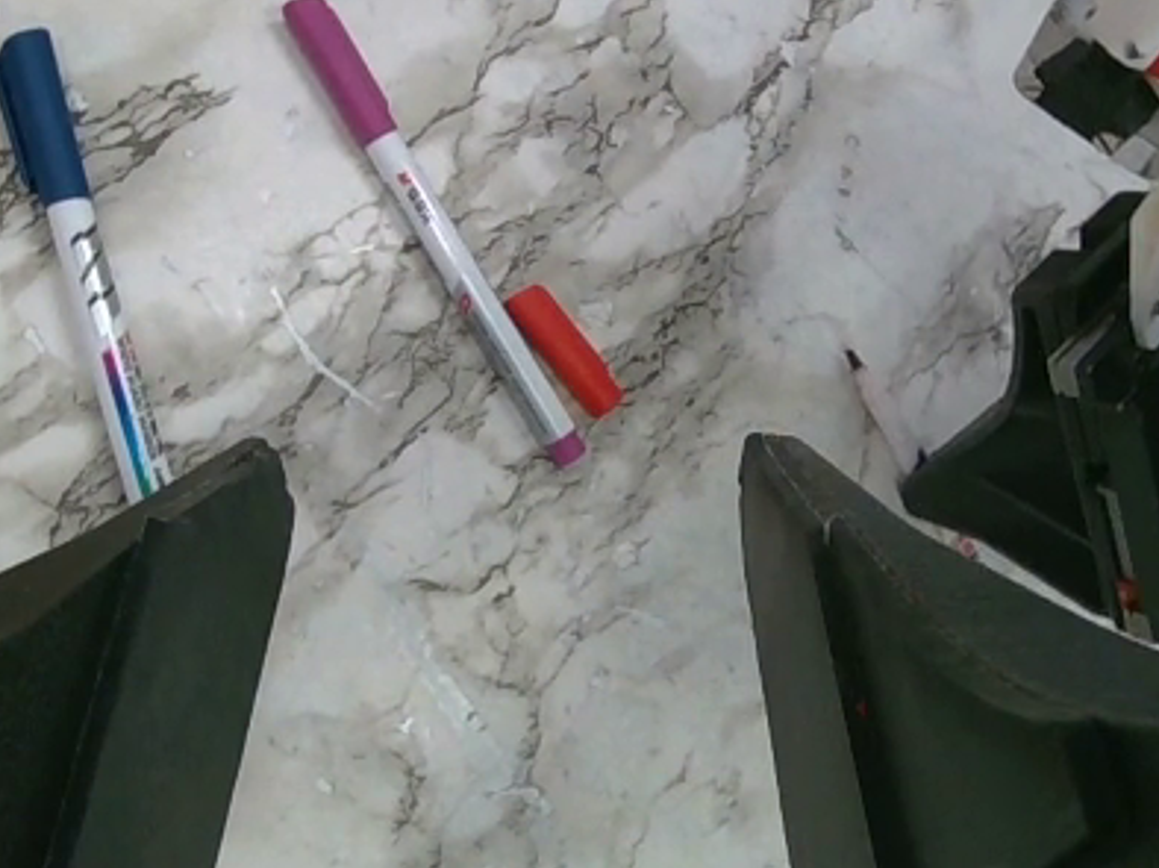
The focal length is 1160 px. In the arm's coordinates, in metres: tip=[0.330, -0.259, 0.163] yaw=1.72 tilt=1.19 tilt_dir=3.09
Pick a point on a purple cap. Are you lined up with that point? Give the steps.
Purple cap: pixel (310, 16)
Spot straight below the gripper: (261, 544)
Gap right in the picture ≈ 0.001 m
Gap up in the picture ≈ 0.133 m
Picture right, in the arm's axes = (cos(yaw), sin(yaw)) = (cos(1.72), sin(1.72)) = (-0.149, 0.989)
Picture up, in the arm's axes = (-sin(yaw), cos(yaw)) = (-0.989, -0.149)
Move = gap right × picture right + gap up × picture up = 0.001 × (-0.149, 0.989) + 0.133 × (-0.989, -0.149) = (-0.132, -0.019) m
Goal = tip + move = (0.330, -0.259) + (-0.132, -0.019) = (0.198, -0.278) m
Distance to move = √((-0.132)² + (-0.019)²) = 0.133 m
Lined up (within 0.02 m)? 0.133 ≥ 0.02, so no
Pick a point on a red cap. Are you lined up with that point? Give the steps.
Red cap: pixel (539, 316)
Spot straight below the gripper: (261, 544)
Gap right in the picture ≈ 0.069 m
Gap up in the picture ≈ 0.062 m
Picture right, in the arm's axes = (cos(yaw), sin(yaw)) = (cos(1.72), sin(1.72)) = (-0.149, 0.989)
Picture up, in the arm's axes = (-sin(yaw), cos(yaw)) = (-0.989, -0.149)
Move = gap right × picture right + gap up × picture up = 0.069 × (-0.149, 0.989) + 0.062 × (-0.989, -0.149) = (-0.072, 0.059) m
Goal = tip + move = (0.330, -0.259) + (-0.072, 0.059) = (0.258, -0.200) m
Distance to move = √((-0.072)² + 0.059²) = 0.093 m
Lined up (within 0.02 m)? 0.093 ≥ 0.02, so no
